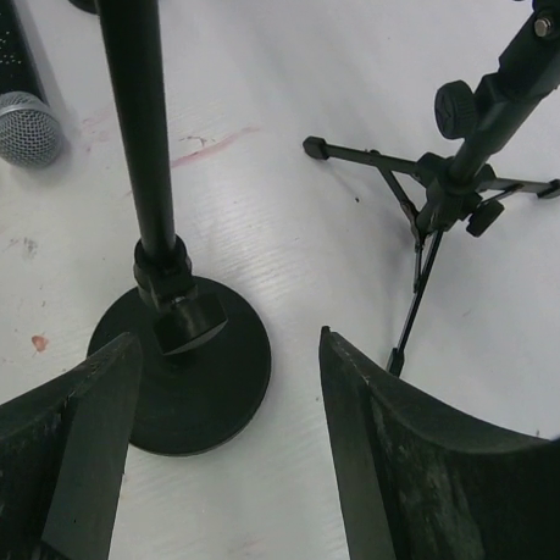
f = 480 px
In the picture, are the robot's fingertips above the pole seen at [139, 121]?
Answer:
No.
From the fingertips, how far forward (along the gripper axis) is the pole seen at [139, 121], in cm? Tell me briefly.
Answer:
It's 1.9 cm.
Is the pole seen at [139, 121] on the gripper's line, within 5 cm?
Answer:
No
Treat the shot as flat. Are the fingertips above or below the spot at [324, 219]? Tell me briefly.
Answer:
The fingertips appear below the spot at [324, 219] in the shot.
